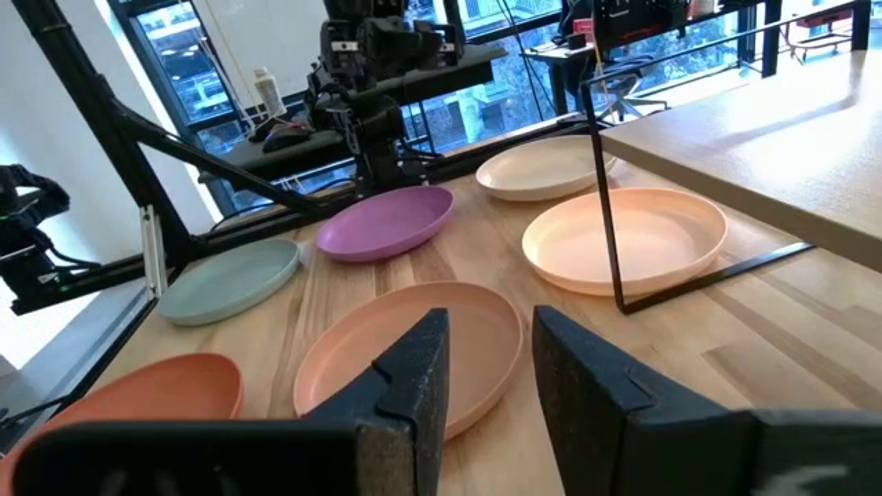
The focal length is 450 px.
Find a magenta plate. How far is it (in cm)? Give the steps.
Position in the image: (390, 222)
Edges: (320, 247), (452, 203)
Size in pixels = sqrt((452 - 320)^2 + (247 - 203)^2) = 139 px
Real size: about 18.7 cm
Distance = focal length * real size / size in pixels = 450 * 18.7 / 139 = 60.5 cm
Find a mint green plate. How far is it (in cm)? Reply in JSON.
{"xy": [234, 281], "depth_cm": 61.3}
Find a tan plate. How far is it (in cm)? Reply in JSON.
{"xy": [485, 321], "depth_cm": 38.9}
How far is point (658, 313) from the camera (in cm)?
34.9
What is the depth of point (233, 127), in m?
3.282
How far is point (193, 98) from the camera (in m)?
3.200
